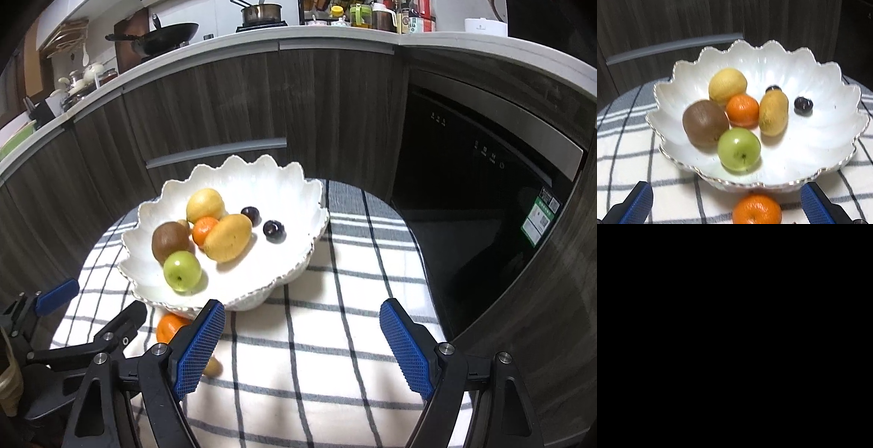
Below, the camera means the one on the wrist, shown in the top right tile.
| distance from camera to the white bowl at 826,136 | 25.1 cm |
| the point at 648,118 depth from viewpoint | 21.5 cm |
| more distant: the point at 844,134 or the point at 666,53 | the point at 666,53 |
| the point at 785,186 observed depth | 14.7 cm |
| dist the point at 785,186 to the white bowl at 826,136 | 13.7 cm |
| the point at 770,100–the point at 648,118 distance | 14.7 cm |
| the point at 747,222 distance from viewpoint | 15.8 cm |
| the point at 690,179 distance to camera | 23.0 cm |
